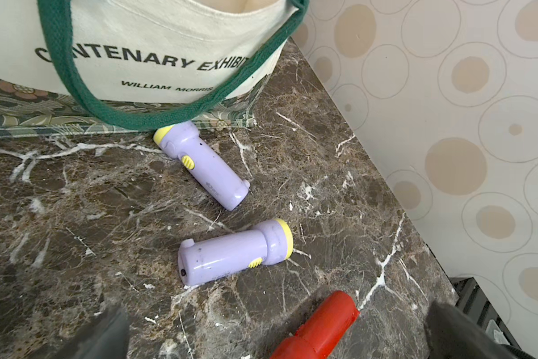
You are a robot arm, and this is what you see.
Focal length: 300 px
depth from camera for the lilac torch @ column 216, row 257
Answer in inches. 11.3 inches.
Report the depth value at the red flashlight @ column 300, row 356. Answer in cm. 27.7 centimetres.
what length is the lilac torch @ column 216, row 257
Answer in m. 0.121 metres.
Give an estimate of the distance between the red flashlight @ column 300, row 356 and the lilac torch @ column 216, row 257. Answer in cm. 11.4 centimetres.
